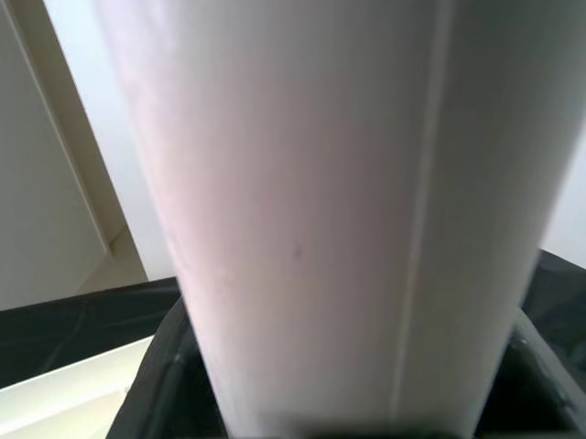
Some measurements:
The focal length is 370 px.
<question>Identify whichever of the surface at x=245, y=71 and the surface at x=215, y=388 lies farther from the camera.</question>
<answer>the surface at x=215, y=388</answer>
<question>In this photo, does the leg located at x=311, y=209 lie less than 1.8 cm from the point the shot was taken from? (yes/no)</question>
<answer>no</answer>
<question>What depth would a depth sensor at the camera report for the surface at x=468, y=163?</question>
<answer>4 cm</answer>
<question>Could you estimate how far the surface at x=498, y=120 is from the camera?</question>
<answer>4 cm</answer>
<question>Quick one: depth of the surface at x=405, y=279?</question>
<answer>5 cm</answer>
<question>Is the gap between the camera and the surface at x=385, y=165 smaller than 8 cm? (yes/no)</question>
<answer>yes</answer>
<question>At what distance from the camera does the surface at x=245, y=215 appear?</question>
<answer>5 cm</answer>
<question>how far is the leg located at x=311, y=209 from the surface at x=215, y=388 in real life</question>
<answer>4 cm</answer>
